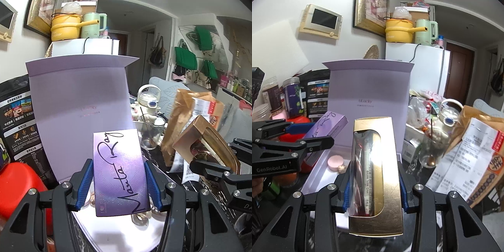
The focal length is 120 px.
Is pixel <188, 48> less than 300 centimetres away from where the picture was taken? Yes or no?
=> Yes
Please compare pixel <170, 131> and the purple box near <120, 174> and say which is nearer to the camera.
=> purple box near <120, 174>
closer one? pixel <158, 187> / pixel <144, 106>
=> pixel <158, 187>
Could you estimate how far pixel <206, 131> is from the camera? [centimeters] Roughly is fine. Just the number.
=> 11
Find the distance between pixel <120, 42> and the camera. [centimeters] Roughly is fine. Just the number.
=> 303
